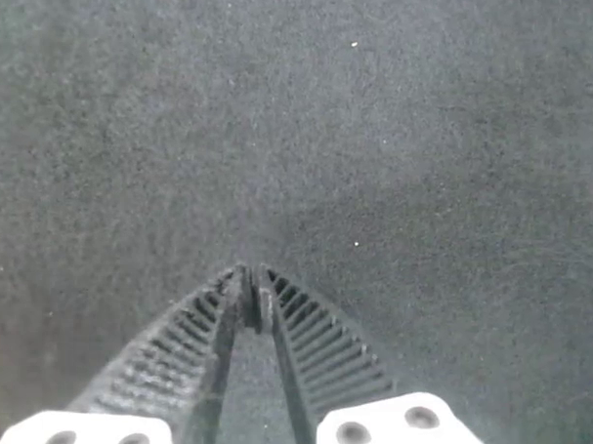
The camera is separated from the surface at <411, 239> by 142 millimetres.
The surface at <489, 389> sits 143 millimetres from the camera.
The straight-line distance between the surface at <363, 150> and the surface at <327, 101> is 19 millimetres.
